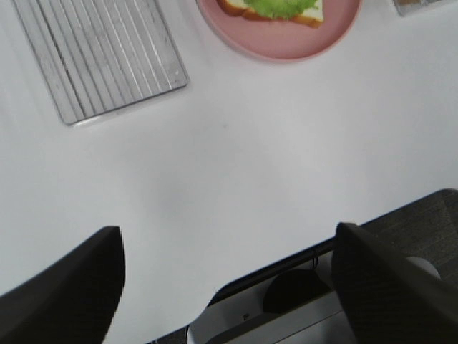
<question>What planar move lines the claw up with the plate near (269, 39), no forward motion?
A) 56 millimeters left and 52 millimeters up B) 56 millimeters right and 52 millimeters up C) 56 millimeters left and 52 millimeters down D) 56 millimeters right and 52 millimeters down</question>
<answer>B) 56 millimeters right and 52 millimeters up</answer>
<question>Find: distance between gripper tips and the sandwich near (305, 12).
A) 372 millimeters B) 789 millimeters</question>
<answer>A) 372 millimeters</answer>
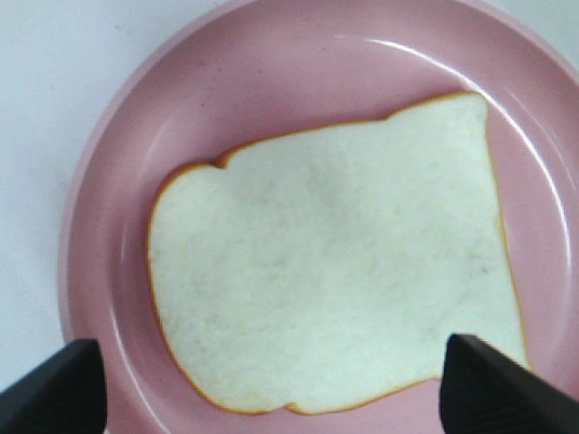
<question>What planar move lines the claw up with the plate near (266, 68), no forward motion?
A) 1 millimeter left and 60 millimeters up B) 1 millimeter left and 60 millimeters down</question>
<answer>A) 1 millimeter left and 60 millimeters up</answer>
